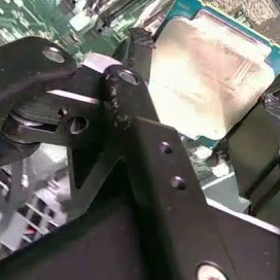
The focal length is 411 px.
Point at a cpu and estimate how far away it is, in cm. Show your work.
Pixel: (204, 82)
Opposite edges: (153, 44), (254, 103)
Size in the image = sqrt((254 - 153)**2 + (103 - 44)**2) = 117 px
True size ~ 4.2 cm
Distance from the camera = focal length * true size / size in the image = 411 * 4.2 / 117 = 14.8 cm
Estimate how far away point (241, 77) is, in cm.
14.1
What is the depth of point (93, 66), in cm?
11.9
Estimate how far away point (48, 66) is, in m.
0.10
